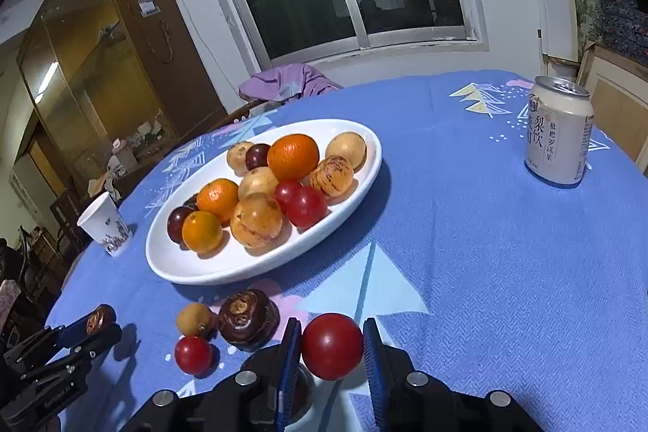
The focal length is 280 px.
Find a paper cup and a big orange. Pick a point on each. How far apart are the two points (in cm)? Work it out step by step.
Paper cup: at (101, 220), depth: about 29.4 cm
Big orange: at (291, 157), depth: about 22.0 cm
Offset in the image plane: about 29.9 cm
Depth offset = 29.4 - 22.0 = 7.4 cm
Distance = sqrt(offset in the image plane^2 + depth offset^2) = sqrt(29.9^2 + 7.4^2) = 30.8 cm
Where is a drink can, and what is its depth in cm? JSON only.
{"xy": [550, 151], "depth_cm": 16.8}
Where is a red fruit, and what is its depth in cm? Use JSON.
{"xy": [332, 342], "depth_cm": 11.7}
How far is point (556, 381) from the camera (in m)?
0.099
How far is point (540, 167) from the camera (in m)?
0.188
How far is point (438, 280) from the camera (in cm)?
16.6
